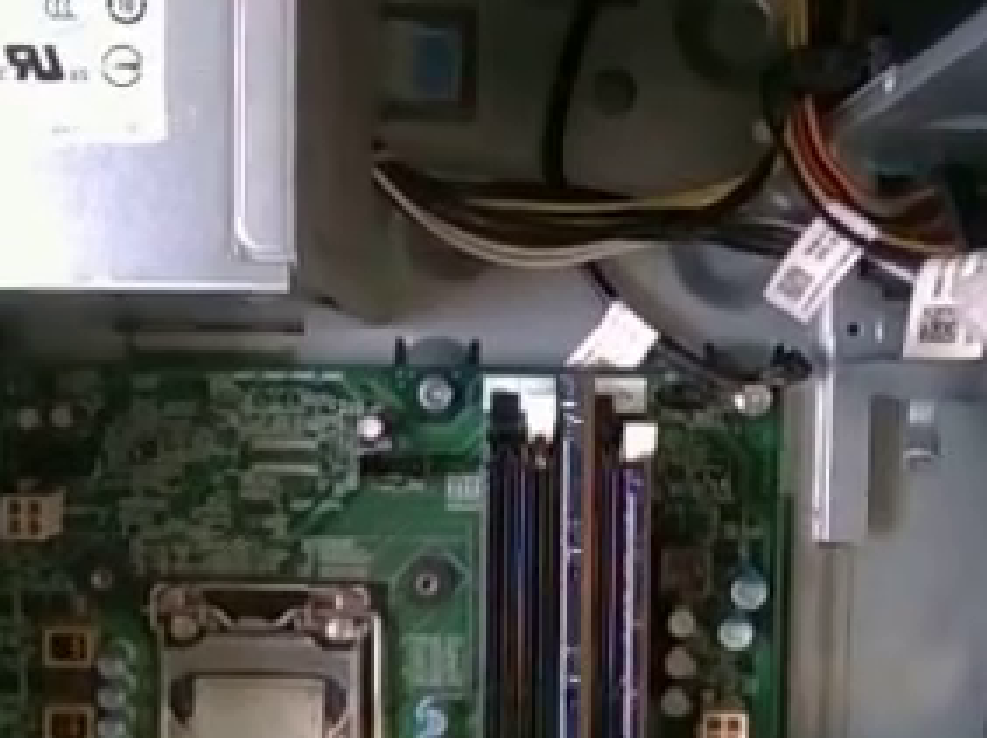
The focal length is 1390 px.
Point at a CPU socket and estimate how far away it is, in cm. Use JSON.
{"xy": [271, 666], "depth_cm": 31.6}
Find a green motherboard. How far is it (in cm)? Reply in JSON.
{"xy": [120, 634], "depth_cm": 32.0}
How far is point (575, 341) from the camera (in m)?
0.324
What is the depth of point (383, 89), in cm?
32.0
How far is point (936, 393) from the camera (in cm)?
33.3
